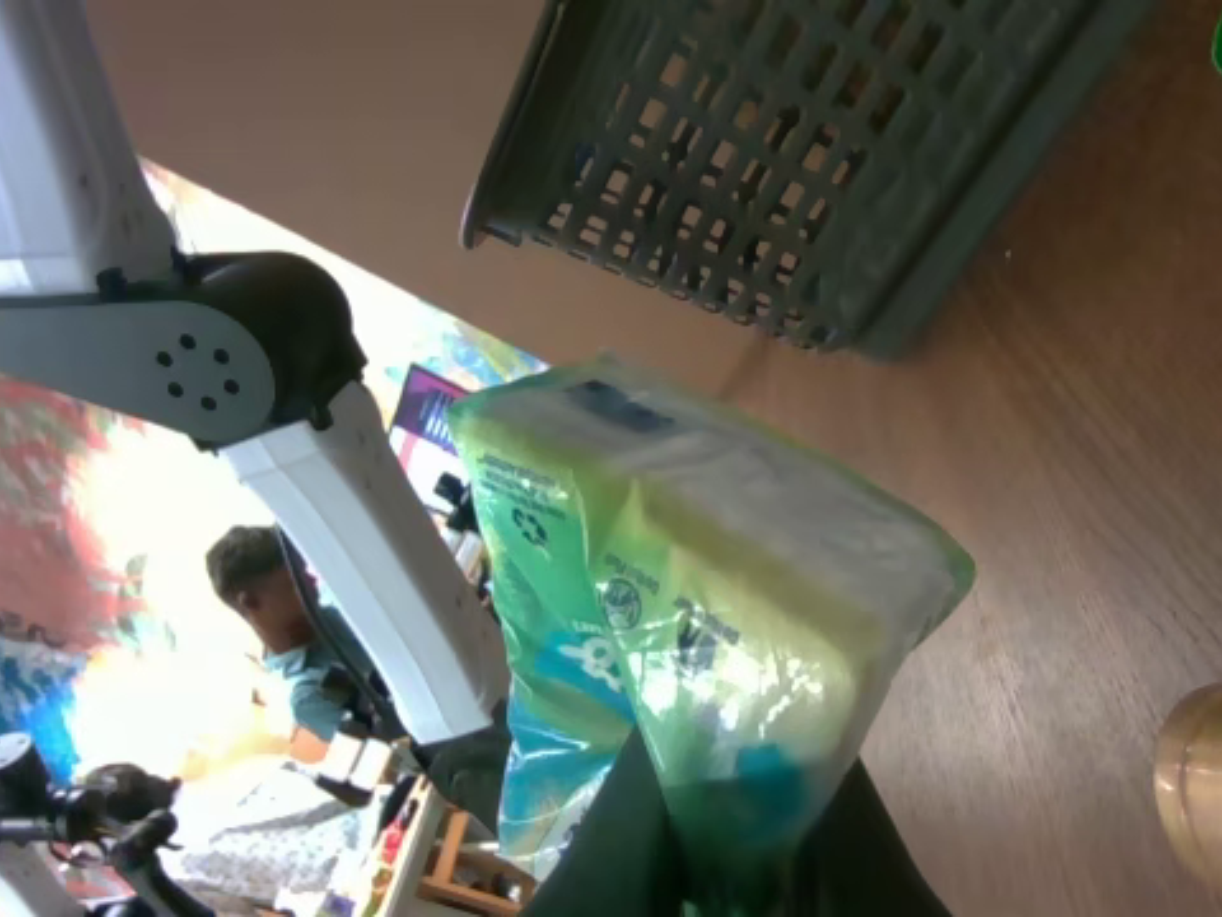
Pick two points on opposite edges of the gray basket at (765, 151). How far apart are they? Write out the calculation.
Actual span ≈ 31.9 cm
Edges: (479, 178), (1024, 178)
Span in the image = 1024 - 479 = 545 px
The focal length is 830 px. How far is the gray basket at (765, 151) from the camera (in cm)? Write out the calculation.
Depth = focal length · actual span / span in the image = 830 · 31.9 / 545 = 48.6 cm
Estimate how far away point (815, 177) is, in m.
0.478
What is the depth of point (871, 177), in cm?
48.4
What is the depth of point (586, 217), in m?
0.483
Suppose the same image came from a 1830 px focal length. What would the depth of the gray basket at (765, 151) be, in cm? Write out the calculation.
Depth = focal length · actual span / span in the image = 1830 · 31.9 / 545 = 107.1 cm
